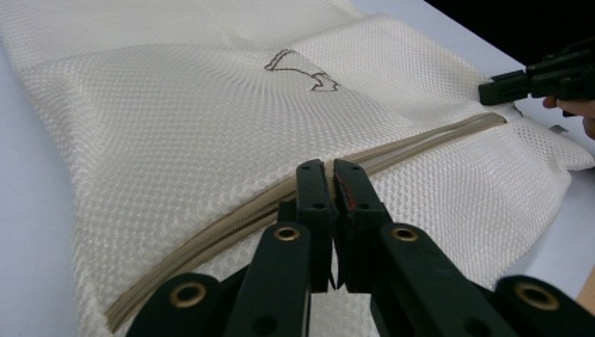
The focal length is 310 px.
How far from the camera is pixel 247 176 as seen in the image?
0.459 ft

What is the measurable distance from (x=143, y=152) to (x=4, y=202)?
0.089m

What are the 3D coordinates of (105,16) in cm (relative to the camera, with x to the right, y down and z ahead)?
(-17.7, -14.1, 27.8)

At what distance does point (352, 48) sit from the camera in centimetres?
32.7

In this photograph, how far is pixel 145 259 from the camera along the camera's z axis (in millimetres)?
107

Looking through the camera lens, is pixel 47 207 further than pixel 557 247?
No

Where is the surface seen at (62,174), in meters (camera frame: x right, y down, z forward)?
(-0.147, 0.004, 0.188)

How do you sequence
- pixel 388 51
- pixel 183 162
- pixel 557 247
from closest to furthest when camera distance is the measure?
pixel 183 162 < pixel 557 247 < pixel 388 51

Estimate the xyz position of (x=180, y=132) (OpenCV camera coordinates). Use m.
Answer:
(-0.065, -0.020, 0.169)

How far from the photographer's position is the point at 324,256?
0.080 m

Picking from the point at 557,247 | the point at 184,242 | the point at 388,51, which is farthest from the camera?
the point at 388,51

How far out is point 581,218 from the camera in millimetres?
286

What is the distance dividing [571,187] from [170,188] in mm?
380

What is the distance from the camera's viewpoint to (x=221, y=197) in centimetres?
12.9

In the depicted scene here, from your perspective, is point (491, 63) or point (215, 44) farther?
point (491, 63)

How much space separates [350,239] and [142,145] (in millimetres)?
133

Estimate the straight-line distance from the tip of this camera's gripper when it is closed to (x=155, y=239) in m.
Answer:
0.066

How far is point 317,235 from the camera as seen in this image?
0.264 feet

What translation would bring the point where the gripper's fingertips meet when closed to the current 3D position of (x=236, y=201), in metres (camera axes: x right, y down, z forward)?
(-0.036, 0.007, 0.016)

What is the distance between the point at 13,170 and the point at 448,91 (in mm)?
379

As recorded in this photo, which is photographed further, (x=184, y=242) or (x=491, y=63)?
(x=491, y=63)

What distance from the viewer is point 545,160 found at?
0.284m

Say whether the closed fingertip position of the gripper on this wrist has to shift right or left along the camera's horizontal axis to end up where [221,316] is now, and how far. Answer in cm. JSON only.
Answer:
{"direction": "left", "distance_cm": 2.4}

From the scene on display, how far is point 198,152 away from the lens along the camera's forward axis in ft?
0.527

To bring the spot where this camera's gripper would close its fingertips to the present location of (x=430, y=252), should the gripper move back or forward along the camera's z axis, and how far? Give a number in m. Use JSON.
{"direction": "back", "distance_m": 0.048}

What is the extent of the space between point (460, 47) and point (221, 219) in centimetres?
43.2

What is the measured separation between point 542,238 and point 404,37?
25.3cm
